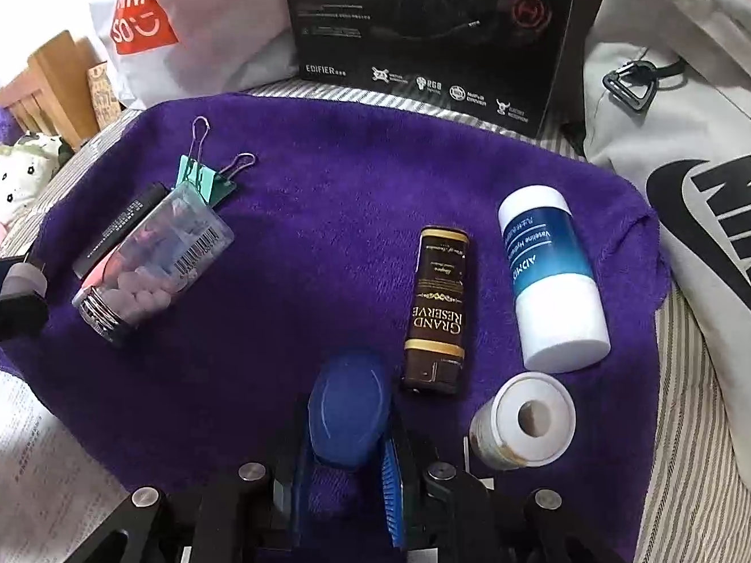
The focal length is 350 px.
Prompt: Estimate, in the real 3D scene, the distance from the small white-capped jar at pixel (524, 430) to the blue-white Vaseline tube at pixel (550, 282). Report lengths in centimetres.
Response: 5.2 cm

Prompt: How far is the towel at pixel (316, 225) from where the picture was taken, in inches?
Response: 6.7 in

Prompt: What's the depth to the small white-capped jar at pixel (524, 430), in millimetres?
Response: 93 mm

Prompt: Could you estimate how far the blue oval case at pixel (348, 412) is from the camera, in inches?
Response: 3.8 in

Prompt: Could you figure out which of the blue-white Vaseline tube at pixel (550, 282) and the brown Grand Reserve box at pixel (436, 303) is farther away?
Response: the brown Grand Reserve box

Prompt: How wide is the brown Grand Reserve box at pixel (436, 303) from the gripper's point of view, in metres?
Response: 0.021 m

